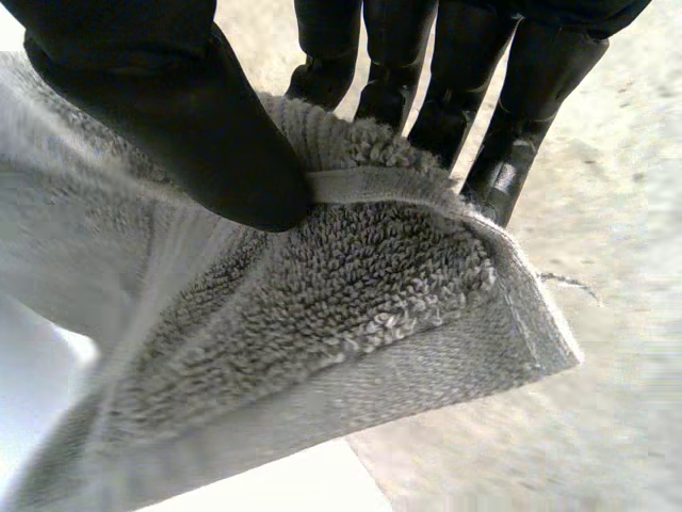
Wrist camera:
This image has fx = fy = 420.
**Going by depth from the camera, is the spot at pixel x=491, y=434 the nearer one relative to the spot at pixel x=633, y=49?**
No

**What distance is the spot at pixel x=359, y=479 from the camera at (inches)? Digits only.**
26.5

**Please report how much more distance separates the camera from the spot at pixel x=257, y=29 than from the spot at pixel x=599, y=326. (in inches) Digits only.**
6.3

**Depth of the spot at pixel x=674, y=99 from the viewer (inches)? Digits only.**
21.0

